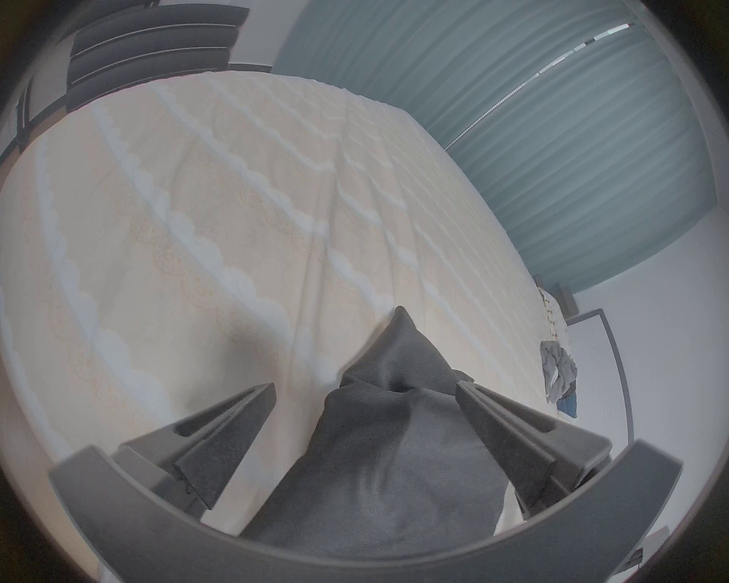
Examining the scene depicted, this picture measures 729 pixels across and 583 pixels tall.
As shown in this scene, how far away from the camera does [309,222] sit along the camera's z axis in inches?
5.93

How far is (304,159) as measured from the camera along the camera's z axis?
0.579ft

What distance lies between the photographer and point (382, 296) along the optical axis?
16.6cm

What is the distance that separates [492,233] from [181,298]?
0.858m

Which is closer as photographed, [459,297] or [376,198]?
[376,198]

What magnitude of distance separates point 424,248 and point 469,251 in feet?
0.619

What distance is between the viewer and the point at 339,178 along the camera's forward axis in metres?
0.197

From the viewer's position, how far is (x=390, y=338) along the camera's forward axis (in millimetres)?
130

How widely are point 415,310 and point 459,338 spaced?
91 millimetres

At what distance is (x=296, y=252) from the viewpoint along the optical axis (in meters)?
0.134

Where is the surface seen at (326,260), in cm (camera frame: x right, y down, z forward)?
(-2.9, -2.3, 14.6)

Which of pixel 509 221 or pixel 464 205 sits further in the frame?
pixel 509 221

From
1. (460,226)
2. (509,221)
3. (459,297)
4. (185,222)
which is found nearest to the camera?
(185,222)

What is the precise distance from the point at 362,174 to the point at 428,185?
22.2 cm

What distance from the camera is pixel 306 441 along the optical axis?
9.1cm

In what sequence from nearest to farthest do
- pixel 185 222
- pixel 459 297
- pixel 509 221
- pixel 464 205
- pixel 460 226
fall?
pixel 185 222 → pixel 459 297 → pixel 460 226 → pixel 464 205 → pixel 509 221

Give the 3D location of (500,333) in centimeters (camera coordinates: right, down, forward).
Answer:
(26.0, 8.1, 32.9)

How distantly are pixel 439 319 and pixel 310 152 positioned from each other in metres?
0.236

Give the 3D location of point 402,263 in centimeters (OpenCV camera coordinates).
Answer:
(4.0, -2.9, 20.3)

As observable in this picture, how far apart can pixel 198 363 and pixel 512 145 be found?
1.679 m

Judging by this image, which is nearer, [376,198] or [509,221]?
[376,198]

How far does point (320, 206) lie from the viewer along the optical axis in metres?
0.164

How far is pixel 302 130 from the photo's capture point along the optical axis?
196 mm
